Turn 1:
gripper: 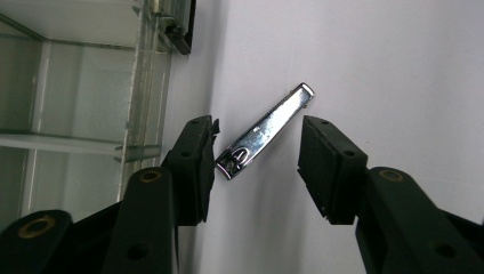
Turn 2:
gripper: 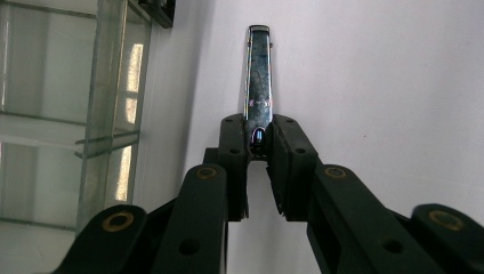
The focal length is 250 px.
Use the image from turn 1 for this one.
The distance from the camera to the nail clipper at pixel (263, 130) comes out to 0.112 m.
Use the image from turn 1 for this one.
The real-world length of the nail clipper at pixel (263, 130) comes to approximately 0.057 m.
